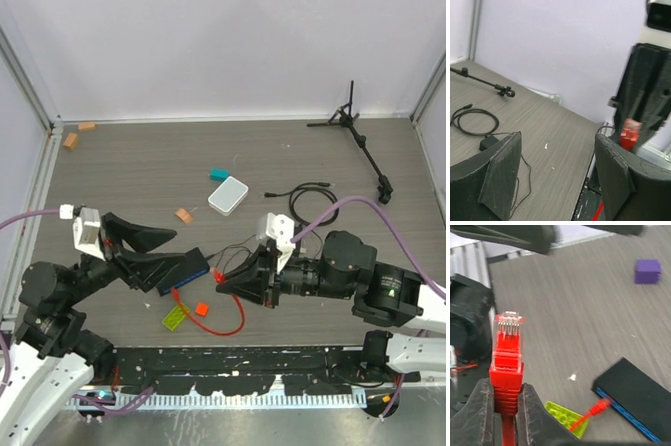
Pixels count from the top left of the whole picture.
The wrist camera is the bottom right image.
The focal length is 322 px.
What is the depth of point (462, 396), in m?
0.51
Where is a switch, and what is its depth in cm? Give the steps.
Location: (649, 400)
Endpoints: (631, 425), (660, 385)
Size in pixels = √((660 - 631)² + (425 - 385)²) = 49 px
Actual size ≈ 6.9 cm
Depth = focal length × actual size / size in pixels = 322 × 6.9 / 49 = 45.3 cm
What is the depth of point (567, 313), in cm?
58.5
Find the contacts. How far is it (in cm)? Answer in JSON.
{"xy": [509, 321], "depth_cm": 12.2}
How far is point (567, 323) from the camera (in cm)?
57.1
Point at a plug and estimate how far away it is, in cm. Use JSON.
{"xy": [507, 346], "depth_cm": 12.6}
